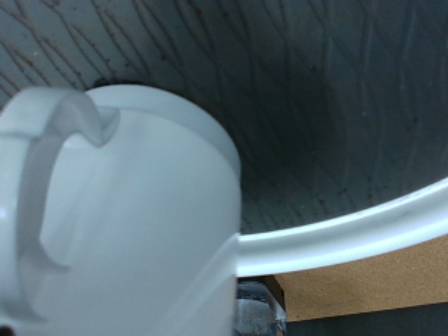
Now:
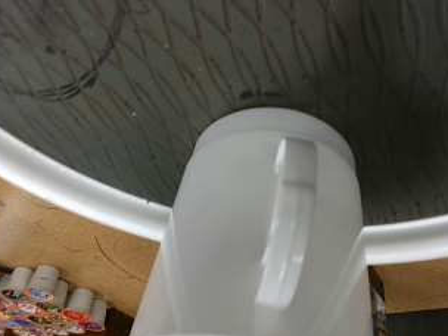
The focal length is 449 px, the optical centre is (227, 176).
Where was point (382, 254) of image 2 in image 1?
[254, 266]
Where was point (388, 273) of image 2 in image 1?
[288, 281]
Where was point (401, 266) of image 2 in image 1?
[300, 274]
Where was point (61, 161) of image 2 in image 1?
out of view
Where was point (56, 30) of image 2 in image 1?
out of view
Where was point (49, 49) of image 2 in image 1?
out of view
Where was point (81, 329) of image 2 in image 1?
out of view
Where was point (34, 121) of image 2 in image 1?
out of view
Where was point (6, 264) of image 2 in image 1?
out of view
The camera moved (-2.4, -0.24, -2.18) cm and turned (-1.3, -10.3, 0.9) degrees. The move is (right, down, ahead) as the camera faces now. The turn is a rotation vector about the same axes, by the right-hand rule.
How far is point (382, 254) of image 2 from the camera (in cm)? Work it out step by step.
Same point in image 1: (254, 266)
Lens distortion: small
With the camera's turn undone = (254, 266) rotated by (1.3, 10.3, -0.9) degrees = (338, 257)
Disparity in x = 338 - 382 = -44 px
Pixels from centre = 338 - 227 = 111 px
Depth = (focal length * move right - pixels from centre * move ahead) / disparity = (449 * (-2.4) - 111 * (-2.18)) / (-44) = (-1077.6 - (-241.98)) / (-44) = -835.62 / (-44) = 19.0 cm
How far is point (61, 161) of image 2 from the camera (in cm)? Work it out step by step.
Same point in image 1: out of view, so can't triangulate
Depth: about 19.5 cm
